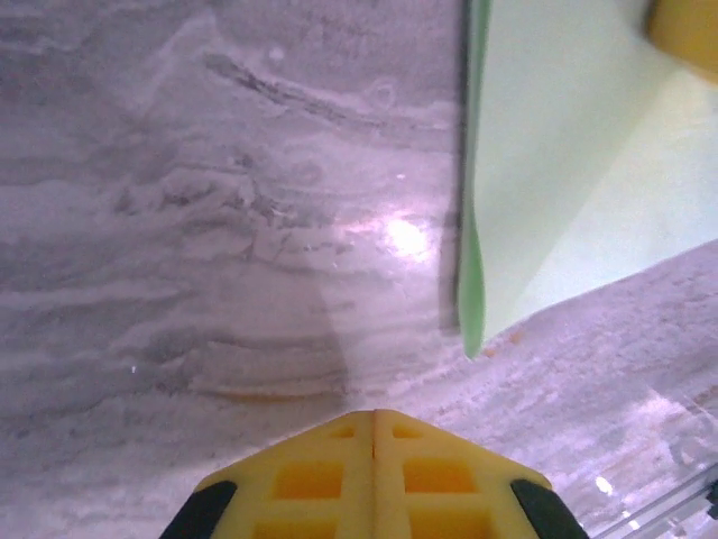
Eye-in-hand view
Q1. Is pixel (183,353) set back farther from the camera than pixel (14,194)? Return JSON.
A1. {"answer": true}

Q2. Report the depth value at pixel (330,310). (Unit: centimetres) Return JSON.
A2. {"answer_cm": 8.3}

Q3. whats closer to the camera pixel (484,263) or pixel (651,510)
Return JSON.
A3. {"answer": "pixel (484,263)"}

Q4. the depth at pixel (199,275)? (Unit: centimetres) Return JSON.
A4. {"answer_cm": 6.8}

Q5. depth of pixel (673,64)
(Unit: centimetres) Return JSON.
A5. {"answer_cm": 8.8}

Q6. What's the length of the vector from pixel (673,64) to pixel (484,263)? (Unit: centimetres) Return JSON.
A6. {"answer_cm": 5.5}

